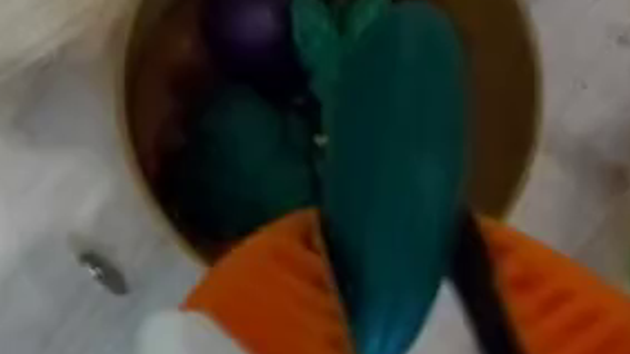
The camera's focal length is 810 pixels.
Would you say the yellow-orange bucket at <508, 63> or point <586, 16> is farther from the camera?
Point <586, 16>
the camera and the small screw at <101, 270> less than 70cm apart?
Yes
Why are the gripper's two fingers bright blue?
The gripper's fingers are orange, not blue.
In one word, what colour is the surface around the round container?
Whitish
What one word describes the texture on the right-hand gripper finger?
Ridged
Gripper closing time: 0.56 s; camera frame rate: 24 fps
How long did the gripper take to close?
The gripper took 0.56 s to close.
